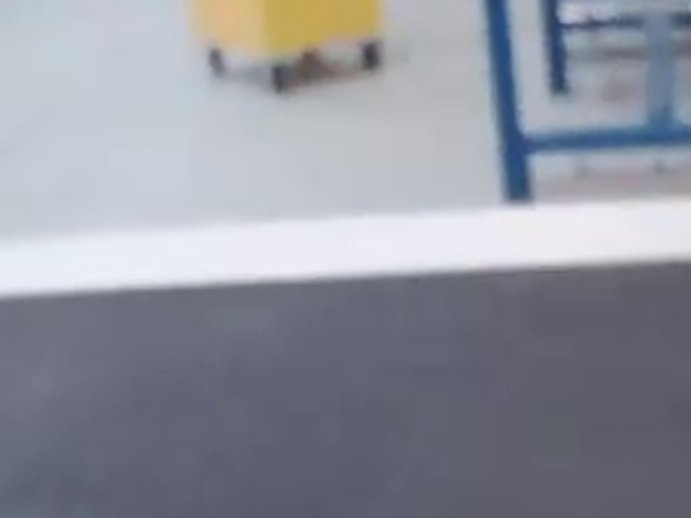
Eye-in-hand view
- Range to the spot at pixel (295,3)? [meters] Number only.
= 4.78
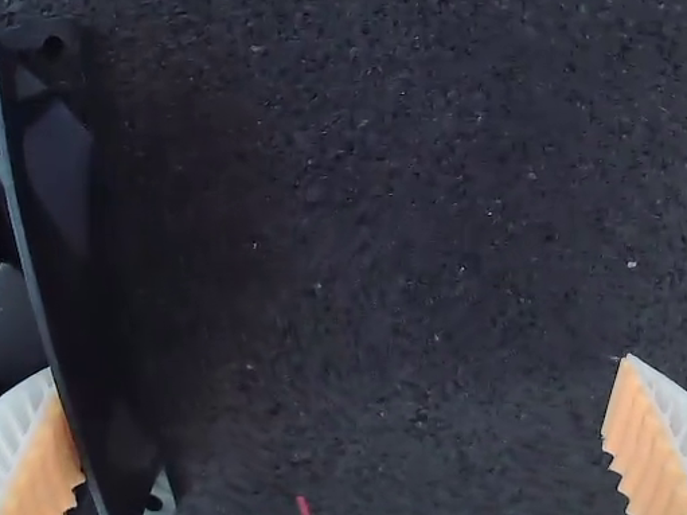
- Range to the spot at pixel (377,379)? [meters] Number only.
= 0.12
